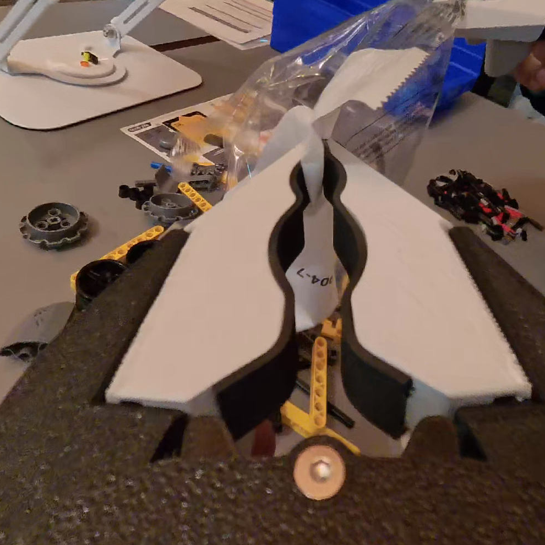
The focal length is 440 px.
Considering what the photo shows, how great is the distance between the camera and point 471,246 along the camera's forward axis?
0.287ft

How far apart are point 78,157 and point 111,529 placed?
37.7 centimetres

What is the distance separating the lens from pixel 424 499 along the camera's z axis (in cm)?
5.4

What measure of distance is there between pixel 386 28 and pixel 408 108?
0.105ft

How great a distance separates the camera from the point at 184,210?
0.342m

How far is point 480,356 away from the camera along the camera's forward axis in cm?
7.0

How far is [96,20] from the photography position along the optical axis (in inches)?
22.67

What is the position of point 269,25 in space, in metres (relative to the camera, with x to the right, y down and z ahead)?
(-0.004, -0.447, 0.732)

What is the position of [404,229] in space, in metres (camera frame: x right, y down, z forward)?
(0.029, -0.010, 0.093)

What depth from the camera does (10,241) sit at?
12.24 inches

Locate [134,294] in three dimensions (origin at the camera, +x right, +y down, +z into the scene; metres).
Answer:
(-0.024, 0.003, 0.086)

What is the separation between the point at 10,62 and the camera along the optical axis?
442mm

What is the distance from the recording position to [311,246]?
0.515 ft

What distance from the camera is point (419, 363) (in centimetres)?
7.0
